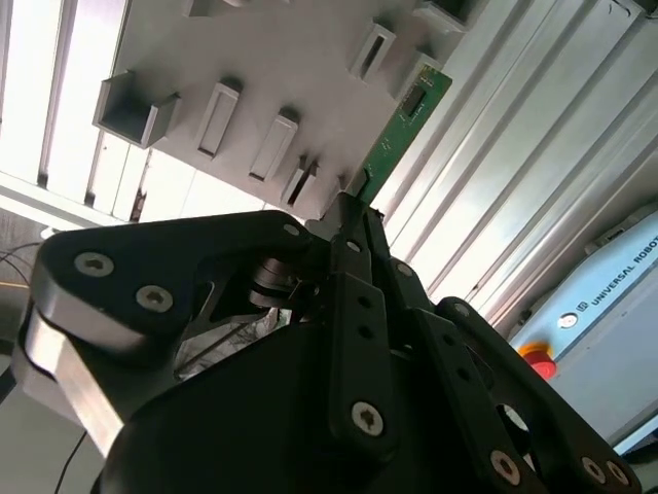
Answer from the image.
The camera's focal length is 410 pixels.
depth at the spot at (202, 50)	29 cm
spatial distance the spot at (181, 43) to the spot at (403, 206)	21 cm
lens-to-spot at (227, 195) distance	35 cm
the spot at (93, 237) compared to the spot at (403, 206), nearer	the spot at (93, 237)
